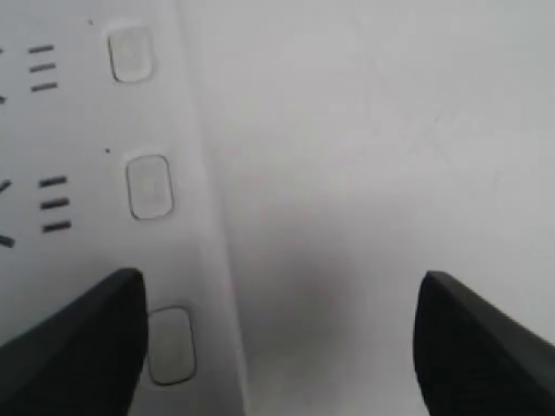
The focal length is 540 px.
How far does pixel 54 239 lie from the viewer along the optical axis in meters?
0.145

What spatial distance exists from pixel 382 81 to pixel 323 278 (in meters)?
0.073

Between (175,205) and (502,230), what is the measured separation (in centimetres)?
10.5

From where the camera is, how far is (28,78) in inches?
6.17

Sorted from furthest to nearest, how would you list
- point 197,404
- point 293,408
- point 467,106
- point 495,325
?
point 467,106
point 293,408
point 197,404
point 495,325

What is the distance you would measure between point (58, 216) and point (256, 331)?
0.218 feet

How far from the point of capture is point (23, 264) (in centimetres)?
14.3

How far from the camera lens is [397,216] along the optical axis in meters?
0.176

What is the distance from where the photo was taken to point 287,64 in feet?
0.622

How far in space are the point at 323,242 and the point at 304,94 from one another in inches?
2.08

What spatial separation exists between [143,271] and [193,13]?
0.101 metres

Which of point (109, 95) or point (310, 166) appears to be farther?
point (310, 166)

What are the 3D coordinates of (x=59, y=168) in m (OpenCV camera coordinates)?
(-0.061, -0.011, 0.150)

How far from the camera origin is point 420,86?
0.617 feet

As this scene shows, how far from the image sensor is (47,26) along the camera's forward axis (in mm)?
161

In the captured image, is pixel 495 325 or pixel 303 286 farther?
pixel 303 286

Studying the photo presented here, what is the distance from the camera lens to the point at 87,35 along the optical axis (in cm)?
16.1

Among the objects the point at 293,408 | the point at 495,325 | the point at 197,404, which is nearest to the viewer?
the point at 495,325

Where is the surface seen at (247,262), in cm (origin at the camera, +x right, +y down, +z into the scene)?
(-1.0, 1.7, 17.2)

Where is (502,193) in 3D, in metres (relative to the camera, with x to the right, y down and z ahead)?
(0.074, -0.005, 0.179)

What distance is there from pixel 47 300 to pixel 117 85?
0.063 m

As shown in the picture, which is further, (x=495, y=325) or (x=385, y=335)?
(x=385, y=335)

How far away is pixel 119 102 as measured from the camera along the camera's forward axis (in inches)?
6.13
